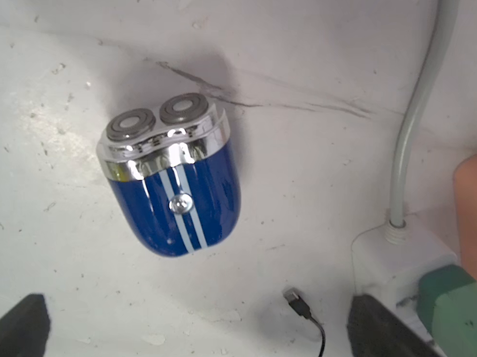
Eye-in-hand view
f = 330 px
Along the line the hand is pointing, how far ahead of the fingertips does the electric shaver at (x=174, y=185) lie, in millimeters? 46
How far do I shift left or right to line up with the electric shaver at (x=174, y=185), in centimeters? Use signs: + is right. -1.2
